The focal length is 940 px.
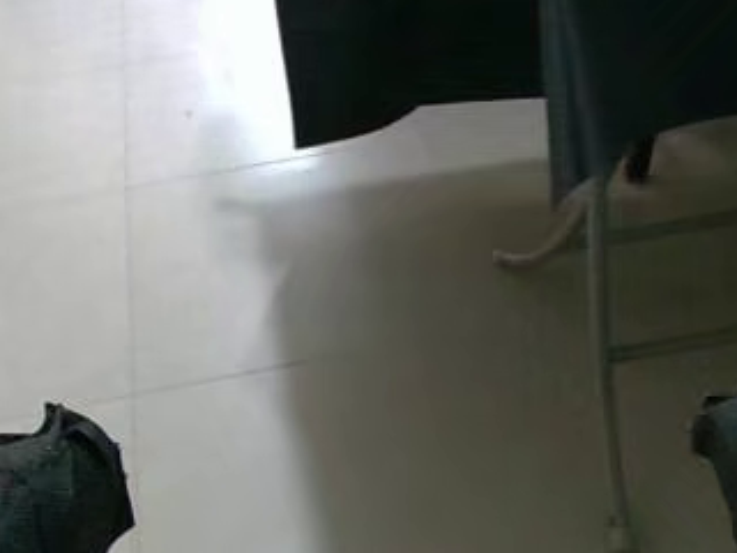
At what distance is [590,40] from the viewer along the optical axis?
17.72 inches

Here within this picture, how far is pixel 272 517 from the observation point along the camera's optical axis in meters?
1.056

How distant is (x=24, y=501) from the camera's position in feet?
0.258

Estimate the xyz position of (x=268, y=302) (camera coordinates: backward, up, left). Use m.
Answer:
(-1.372, -0.040, 0.144)

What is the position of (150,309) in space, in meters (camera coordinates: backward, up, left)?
(-1.374, -0.050, 0.316)

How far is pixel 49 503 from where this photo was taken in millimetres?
81

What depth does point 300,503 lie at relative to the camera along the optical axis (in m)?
1.069

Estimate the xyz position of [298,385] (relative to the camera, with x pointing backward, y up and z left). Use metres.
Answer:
(-1.228, -0.145, 0.091)

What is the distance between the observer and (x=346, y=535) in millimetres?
1029

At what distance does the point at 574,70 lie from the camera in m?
0.456

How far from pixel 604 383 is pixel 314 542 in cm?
35.9

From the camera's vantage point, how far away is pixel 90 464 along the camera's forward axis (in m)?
0.092

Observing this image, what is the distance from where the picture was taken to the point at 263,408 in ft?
3.936
